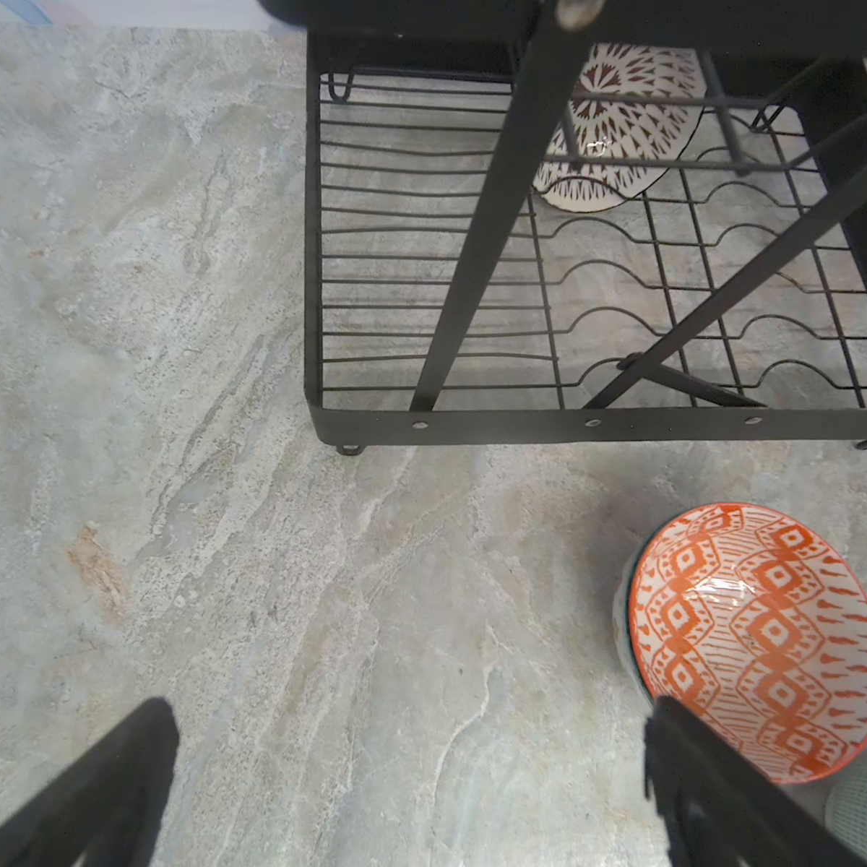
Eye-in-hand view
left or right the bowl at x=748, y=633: Right
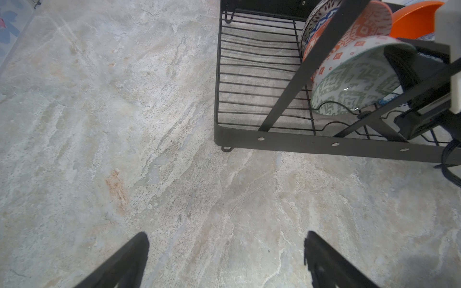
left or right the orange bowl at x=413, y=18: Right
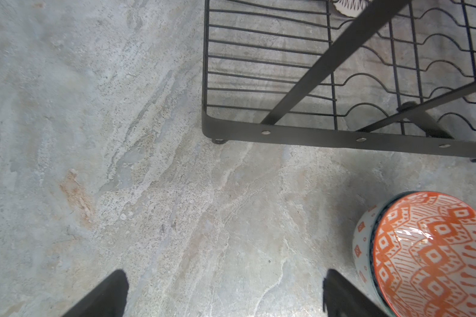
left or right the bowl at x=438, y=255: Right
